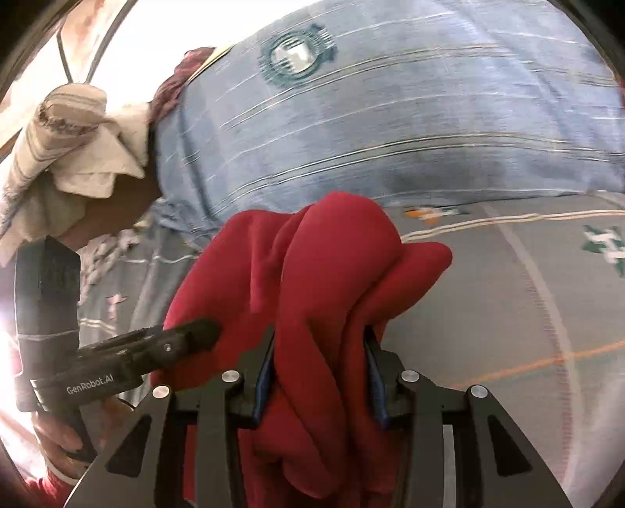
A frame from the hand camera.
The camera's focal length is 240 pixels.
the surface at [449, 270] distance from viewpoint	223 millimeters
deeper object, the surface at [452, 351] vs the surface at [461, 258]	The surface at [461, 258]
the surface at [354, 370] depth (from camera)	91 millimeters
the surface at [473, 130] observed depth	255 millimeters
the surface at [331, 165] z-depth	375 millimeters
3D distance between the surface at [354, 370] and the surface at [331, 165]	353 millimeters
